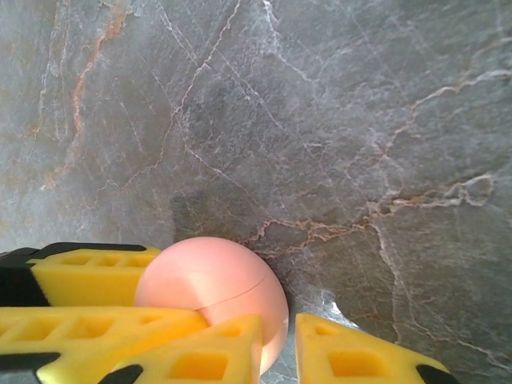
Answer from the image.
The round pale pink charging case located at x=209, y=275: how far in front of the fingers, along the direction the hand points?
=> 0.7cm
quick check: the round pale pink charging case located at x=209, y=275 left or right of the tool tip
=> Left
